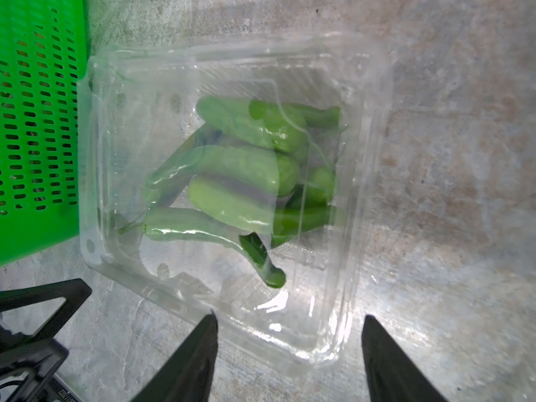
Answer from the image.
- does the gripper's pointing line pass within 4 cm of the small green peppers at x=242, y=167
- Nope.
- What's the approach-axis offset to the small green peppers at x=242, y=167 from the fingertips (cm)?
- 6.1 cm.
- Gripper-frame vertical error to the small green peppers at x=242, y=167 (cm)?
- Up 4.2 cm.
